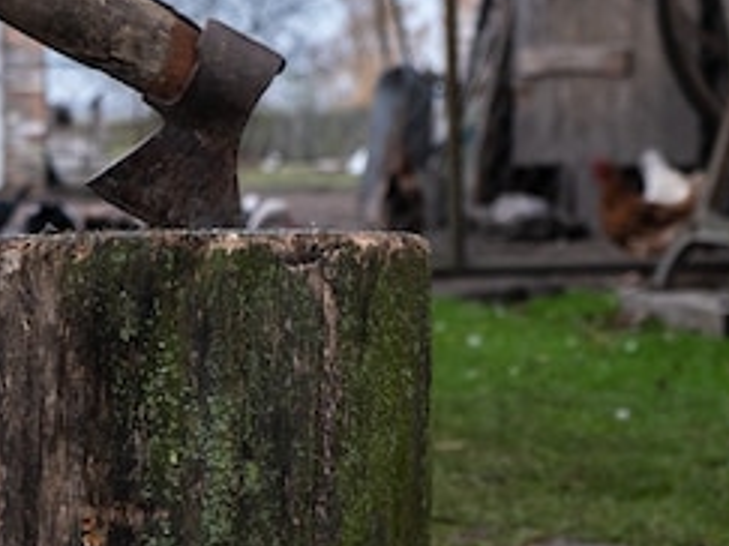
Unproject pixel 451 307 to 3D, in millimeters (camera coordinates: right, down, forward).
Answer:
(360, 143, 8063)

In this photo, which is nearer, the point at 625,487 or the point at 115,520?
the point at 115,520

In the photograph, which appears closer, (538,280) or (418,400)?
(418,400)

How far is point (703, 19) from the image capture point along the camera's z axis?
945 centimetres

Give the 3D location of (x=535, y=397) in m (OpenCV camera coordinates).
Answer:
(0.51, 0.37, 5.84)

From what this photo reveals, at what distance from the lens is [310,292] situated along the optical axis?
210 cm

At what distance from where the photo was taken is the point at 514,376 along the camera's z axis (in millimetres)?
6242

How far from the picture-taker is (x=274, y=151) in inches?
860

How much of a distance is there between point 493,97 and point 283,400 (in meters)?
9.32

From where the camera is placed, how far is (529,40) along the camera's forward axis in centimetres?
976

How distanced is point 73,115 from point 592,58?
43.4ft

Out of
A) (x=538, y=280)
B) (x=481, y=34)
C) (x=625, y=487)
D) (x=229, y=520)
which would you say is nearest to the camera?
(x=229, y=520)

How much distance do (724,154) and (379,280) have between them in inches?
201

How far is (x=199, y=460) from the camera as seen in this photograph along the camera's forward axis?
2074 mm

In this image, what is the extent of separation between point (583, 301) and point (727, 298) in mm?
1242

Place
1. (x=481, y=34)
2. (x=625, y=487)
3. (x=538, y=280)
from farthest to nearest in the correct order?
(x=481, y=34)
(x=538, y=280)
(x=625, y=487)

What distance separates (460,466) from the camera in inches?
188

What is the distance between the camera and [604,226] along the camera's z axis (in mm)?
9957

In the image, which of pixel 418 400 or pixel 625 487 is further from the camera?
pixel 625 487

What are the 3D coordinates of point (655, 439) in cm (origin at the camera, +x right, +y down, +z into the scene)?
(77, 44, 513)

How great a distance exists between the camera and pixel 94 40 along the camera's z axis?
2300 mm

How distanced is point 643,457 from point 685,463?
0.12m

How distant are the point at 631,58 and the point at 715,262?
5.54 feet
